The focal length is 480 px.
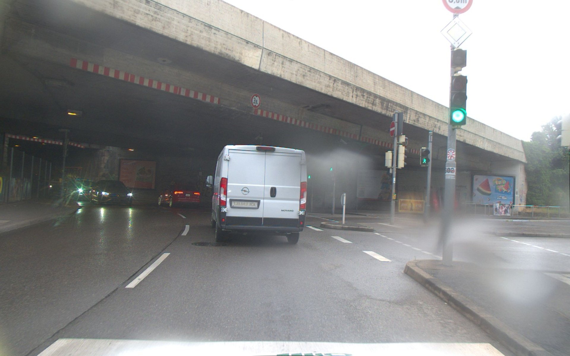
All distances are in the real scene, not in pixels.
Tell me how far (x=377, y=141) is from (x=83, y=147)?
31973 mm

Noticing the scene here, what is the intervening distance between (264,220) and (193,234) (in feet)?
10.00

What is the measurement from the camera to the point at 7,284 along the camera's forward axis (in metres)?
6.42

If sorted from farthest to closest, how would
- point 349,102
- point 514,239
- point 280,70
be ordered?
point 349,102 → point 280,70 → point 514,239

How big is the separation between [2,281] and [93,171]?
45.5 meters

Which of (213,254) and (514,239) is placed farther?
(514,239)

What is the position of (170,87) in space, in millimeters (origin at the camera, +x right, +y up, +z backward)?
(-4299, 3031, -17293)

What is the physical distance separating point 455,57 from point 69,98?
17007mm

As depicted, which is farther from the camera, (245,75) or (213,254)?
(245,75)

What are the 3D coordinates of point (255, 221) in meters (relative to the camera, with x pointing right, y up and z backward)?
(-0.75, -0.96, -10.45)

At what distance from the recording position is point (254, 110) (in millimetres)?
20634

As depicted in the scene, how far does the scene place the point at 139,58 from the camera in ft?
53.3

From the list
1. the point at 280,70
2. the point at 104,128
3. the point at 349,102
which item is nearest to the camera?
the point at 280,70

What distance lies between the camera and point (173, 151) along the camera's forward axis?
44.6 meters

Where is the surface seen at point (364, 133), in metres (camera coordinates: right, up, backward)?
(4.26, 2.29, -27.35)

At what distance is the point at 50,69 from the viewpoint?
15.1 m

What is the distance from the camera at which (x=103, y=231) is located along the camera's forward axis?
497 inches

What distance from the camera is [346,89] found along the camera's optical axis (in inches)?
836

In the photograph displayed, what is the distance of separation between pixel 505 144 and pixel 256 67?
28.6 metres

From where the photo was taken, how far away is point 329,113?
24.2 meters

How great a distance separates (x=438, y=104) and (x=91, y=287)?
84.4 feet

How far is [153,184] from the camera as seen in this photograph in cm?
4626
